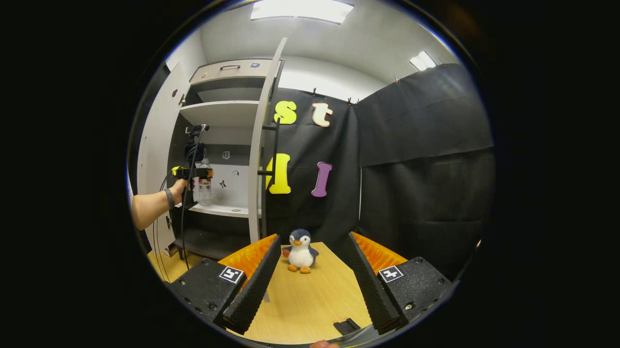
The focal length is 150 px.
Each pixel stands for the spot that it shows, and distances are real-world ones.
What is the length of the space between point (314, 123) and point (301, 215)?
84.5 centimetres

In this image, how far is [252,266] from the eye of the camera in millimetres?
86

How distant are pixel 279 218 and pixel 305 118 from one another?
920mm

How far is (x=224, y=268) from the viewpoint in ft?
0.216

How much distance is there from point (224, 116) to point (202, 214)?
679 mm

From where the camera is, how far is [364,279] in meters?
0.080

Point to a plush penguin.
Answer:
(301, 251)

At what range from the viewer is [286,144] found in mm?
1038

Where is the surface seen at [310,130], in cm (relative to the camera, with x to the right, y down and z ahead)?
(-0.1, -48.6, 107.1)

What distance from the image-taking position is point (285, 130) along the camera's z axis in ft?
3.384

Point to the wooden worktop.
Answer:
(310, 300)

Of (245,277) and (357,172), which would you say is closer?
(245,277)

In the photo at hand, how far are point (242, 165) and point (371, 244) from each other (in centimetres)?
79.2

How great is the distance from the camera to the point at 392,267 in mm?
68

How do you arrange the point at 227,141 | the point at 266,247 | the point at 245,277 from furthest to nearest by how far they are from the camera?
the point at 227,141 > the point at 266,247 > the point at 245,277

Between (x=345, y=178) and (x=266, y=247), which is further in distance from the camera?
(x=345, y=178)

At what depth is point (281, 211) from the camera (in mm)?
1064

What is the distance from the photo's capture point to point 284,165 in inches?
40.87

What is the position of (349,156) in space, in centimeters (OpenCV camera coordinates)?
(33.3, -28.0, 118.3)
